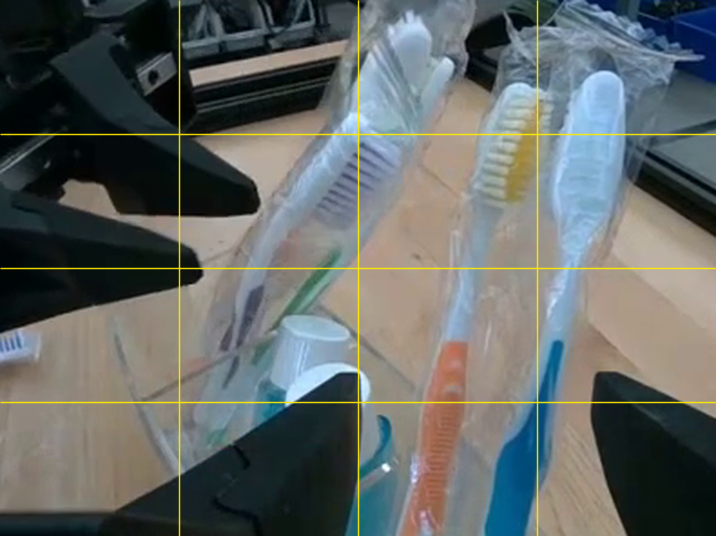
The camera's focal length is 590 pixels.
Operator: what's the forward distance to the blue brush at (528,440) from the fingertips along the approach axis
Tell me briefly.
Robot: Looks like 18 mm.
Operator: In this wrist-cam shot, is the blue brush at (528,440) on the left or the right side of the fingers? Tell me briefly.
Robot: The answer is right.
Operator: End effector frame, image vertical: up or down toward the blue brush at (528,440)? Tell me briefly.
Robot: Down, in the camera frame.
